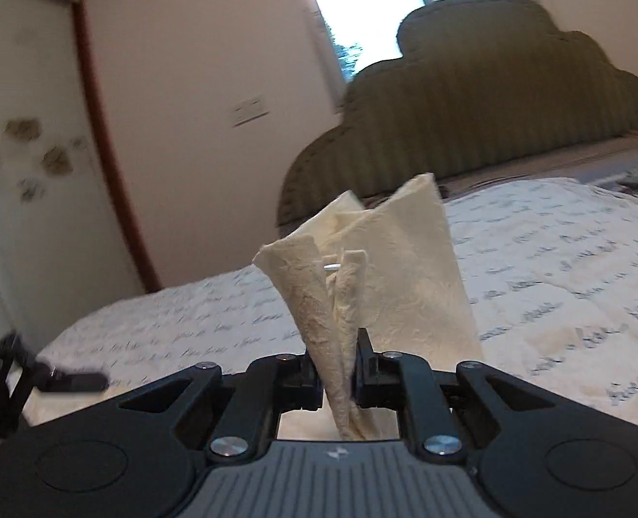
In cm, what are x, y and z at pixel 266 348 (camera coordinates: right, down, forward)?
(-5.6, 9.3, 36.8)

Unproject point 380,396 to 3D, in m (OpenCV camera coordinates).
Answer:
(0.015, 0.036, 0.089)

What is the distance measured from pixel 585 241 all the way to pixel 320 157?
4.234 feet

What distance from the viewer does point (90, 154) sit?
1.563m

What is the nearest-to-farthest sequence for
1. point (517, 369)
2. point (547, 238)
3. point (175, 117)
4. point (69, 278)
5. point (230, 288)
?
point (517, 369), point (547, 238), point (230, 288), point (69, 278), point (175, 117)

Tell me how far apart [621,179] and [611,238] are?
0.493m

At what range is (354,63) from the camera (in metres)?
1.480

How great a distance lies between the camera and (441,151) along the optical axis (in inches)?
57.46

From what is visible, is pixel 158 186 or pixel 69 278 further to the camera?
pixel 158 186

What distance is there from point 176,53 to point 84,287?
1.173 metres

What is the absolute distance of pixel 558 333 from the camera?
0.719 ft

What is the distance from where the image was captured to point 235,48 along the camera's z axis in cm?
145.7

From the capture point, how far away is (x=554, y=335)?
0.220 m

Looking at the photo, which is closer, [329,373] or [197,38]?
[329,373]

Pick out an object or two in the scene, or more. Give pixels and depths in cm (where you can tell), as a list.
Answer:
- towel (390, 279)
- wardrobe door (16, 162)
- green padded headboard (487, 89): 136.3 cm

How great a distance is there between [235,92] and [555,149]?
59.10 inches

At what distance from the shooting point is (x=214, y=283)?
0.710 m

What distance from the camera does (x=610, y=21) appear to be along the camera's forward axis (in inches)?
45.83
